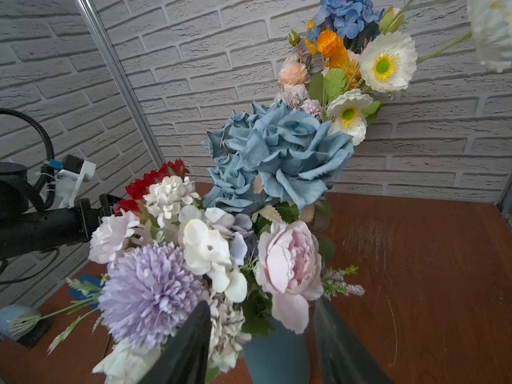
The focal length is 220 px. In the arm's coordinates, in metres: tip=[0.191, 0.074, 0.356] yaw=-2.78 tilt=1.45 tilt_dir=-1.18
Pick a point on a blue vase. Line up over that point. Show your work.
Blue vase: pixel (284, 370)
Going straight down, the gripper lands: below the image
Gap right in the image ≈ -0.023 m
Gap up in the image ≈ 0.062 m
Image right, in the arm's axes = (cos(yaw), sin(yaw)) = (cos(-2.78), sin(-2.78)) = (-0.935, -0.354)
Image up, in the arm's axes = (-sin(yaw), cos(yaw)) = (0.354, -0.935)
Move = gap right · image right + gap up · image up = -0.023 · (-0.935, -0.354) + 0.062 · (0.354, -0.935) = (0.043, -0.050) m
Target = tip + move = (0.191, 0.074) + (0.043, -0.050) = (0.234, 0.024) m
Distance to move = √(0.043² + (-0.050)²) = 0.066 m
Lined up already (within 0.02 m)? 0.066 ≥ 0.02, so no
